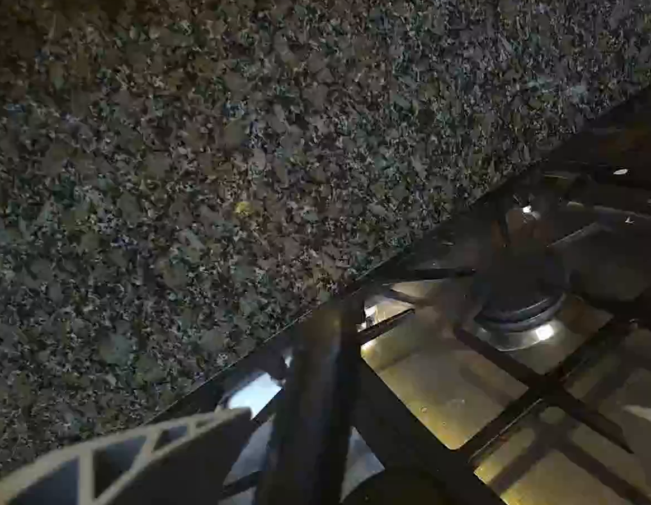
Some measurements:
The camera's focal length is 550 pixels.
Q1. What's the range from the camera to the surface at (x=362, y=243)? Answer in mm. Just the number.
A1. 561

Q2. Give the depth of the surface at (x=612, y=335) relative to the camera. Answer in mm. Just the number.
A2. 296

Q3. Between the surface at (x=362, y=243) and the surface at (x=107, y=314), what's the distance? Answer in mm. Just the number.
A3. 242

Q4. Not the pixel distance, the real one: how far is the surface at (x=157, y=205) from the surface at (x=202, y=210)? Answer in mm. Just the number.
A4. 37

Q5. If I'm looking through this camera, how far away is the surface at (x=539, y=356)? Answer in mm. Just the number.
A5. 335

